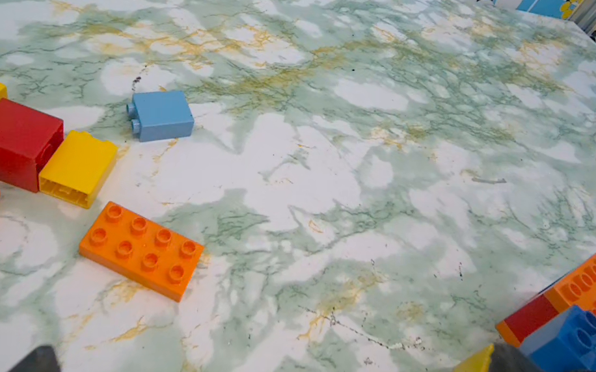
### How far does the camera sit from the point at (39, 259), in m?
About 0.240 meters from the camera.

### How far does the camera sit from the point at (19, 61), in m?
About 0.310 meters from the camera.

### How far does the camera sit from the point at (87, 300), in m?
About 0.238 meters from the camera.

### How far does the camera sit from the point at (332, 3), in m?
About 0.541 meters from the camera.

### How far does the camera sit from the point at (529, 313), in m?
About 0.313 meters from the camera.

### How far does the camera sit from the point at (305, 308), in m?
About 0.287 meters from the camera.

